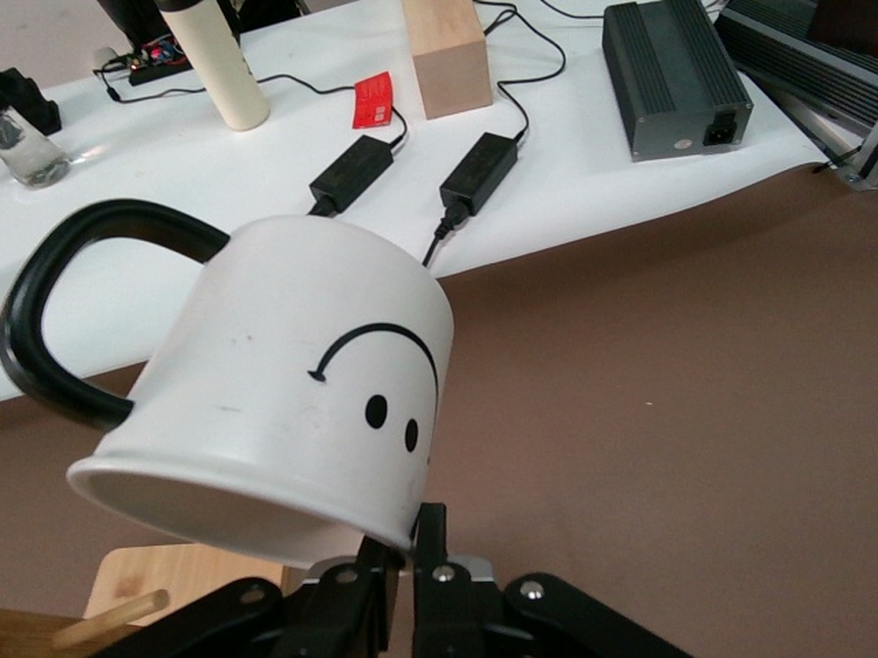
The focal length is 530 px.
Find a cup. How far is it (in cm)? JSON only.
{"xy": [269, 437], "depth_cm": 10.7}
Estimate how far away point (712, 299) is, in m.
0.491
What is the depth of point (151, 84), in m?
0.899
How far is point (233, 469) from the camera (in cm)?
10.2
